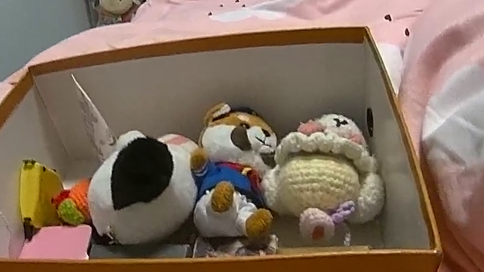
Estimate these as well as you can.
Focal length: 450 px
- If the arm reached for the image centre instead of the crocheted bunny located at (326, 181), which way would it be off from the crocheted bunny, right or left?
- Left
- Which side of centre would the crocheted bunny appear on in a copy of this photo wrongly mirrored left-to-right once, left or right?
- Left
